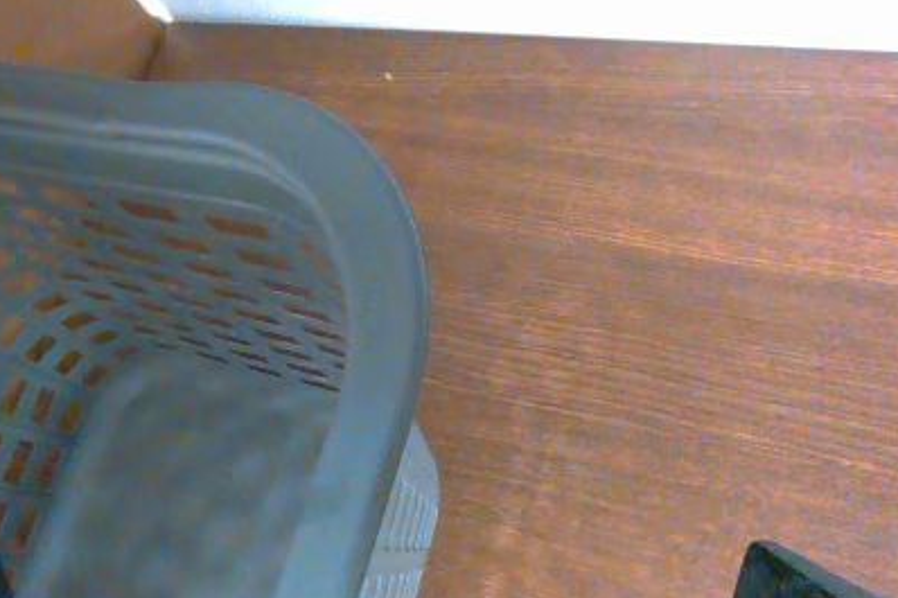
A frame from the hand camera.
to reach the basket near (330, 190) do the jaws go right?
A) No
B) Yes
A

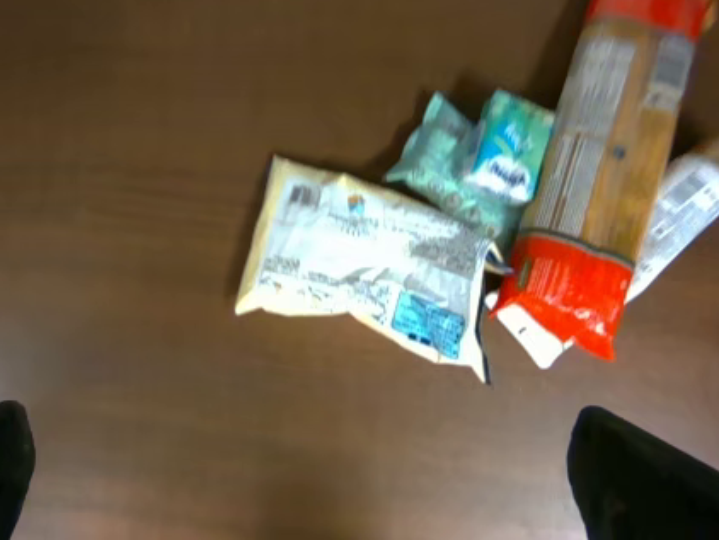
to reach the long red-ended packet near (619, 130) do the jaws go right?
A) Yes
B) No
A

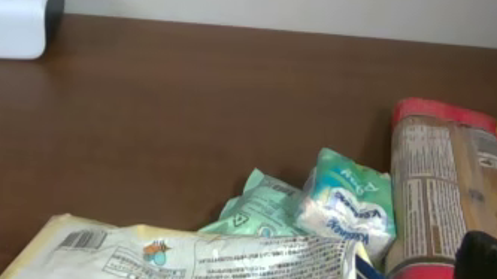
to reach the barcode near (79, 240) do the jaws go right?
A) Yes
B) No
B

